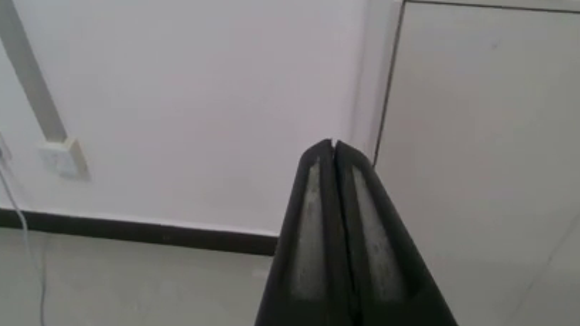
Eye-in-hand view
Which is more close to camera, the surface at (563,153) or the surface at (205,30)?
The surface at (563,153)
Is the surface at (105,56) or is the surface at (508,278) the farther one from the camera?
The surface at (105,56)
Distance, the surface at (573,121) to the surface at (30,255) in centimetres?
About 84 cm
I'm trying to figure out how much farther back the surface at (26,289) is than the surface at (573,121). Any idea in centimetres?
About 43 cm
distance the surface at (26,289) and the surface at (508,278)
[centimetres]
About 74 cm
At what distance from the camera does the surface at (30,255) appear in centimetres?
About 81 cm
